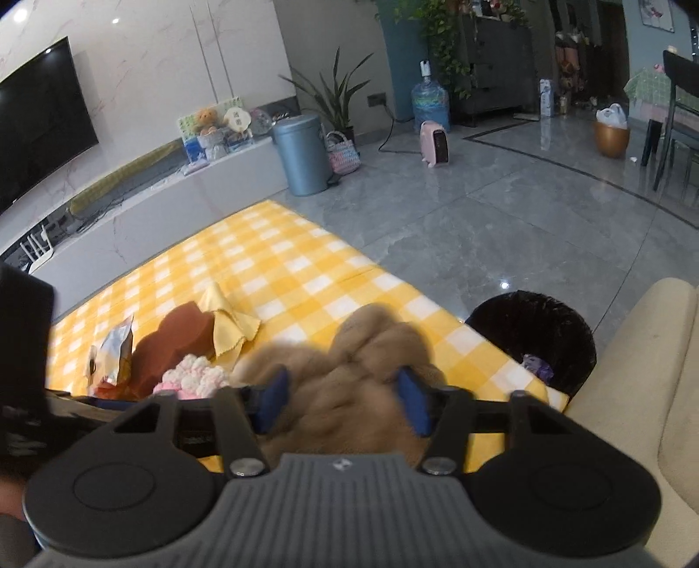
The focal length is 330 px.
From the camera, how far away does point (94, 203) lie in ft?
4.631

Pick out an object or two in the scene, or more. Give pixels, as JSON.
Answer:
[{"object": "plush scarf", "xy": [371, 350]}]

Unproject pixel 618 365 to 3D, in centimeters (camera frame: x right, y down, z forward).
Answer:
(31.8, 8.4, 27.5)

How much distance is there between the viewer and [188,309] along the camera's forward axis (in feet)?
1.095

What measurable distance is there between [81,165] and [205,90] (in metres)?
0.825

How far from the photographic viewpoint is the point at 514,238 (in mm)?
1055

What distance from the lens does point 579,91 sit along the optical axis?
2927 millimetres

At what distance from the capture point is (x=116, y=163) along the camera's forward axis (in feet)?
4.554

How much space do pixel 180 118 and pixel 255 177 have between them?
0.585 meters

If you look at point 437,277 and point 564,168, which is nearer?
point 437,277

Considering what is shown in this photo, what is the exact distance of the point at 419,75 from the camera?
2112 mm

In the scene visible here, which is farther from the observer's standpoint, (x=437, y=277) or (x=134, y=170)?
(x=134, y=170)

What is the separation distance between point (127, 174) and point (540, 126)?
10.099 ft

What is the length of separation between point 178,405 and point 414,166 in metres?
1.844

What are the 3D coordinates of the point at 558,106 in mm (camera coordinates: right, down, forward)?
(2331, -2046, 2575)

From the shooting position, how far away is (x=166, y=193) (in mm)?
1439

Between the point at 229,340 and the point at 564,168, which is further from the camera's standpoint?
the point at 564,168

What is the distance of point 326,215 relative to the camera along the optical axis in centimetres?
144.0
